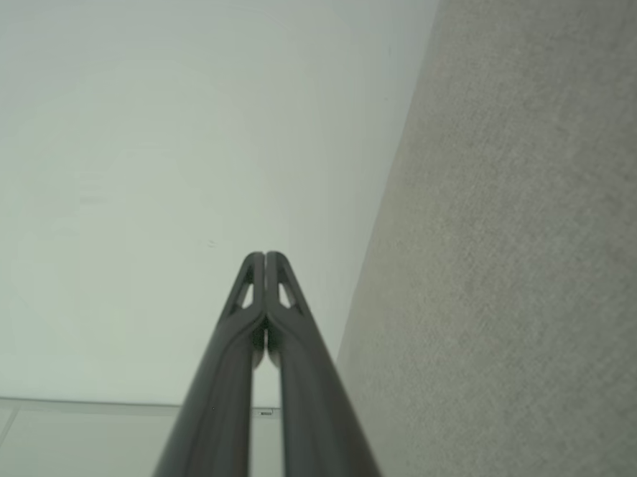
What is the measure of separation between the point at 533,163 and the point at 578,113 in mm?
30

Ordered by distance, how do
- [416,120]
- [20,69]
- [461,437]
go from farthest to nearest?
[20,69] > [416,120] > [461,437]

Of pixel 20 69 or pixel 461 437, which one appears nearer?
pixel 461 437

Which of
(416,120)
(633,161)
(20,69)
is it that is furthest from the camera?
(20,69)

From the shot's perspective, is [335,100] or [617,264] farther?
[335,100]

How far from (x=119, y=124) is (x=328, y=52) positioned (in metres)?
0.336

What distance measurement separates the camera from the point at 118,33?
459 mm

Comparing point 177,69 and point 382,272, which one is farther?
point 177,69

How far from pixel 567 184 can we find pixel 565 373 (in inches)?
3.33

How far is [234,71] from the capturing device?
1.688ft

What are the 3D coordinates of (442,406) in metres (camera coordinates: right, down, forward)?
(0.086, 0.118, 0.258)

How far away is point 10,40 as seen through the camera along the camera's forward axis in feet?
1.400

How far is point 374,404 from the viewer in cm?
38.8

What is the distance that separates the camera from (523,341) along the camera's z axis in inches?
7.65

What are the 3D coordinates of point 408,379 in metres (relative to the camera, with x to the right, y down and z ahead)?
(0.076, 0.120, 0.311)

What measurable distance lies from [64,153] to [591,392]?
656 mm

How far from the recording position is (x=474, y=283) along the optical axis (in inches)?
9.17

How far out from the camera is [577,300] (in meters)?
0.167

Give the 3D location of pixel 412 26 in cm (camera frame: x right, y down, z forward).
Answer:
(13.4, -30.6, 52.9)

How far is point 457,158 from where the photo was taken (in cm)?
25.6

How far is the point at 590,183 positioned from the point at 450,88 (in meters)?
0.142

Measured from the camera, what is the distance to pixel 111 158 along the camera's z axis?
0.524 meters

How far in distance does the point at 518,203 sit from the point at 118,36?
0.541 m
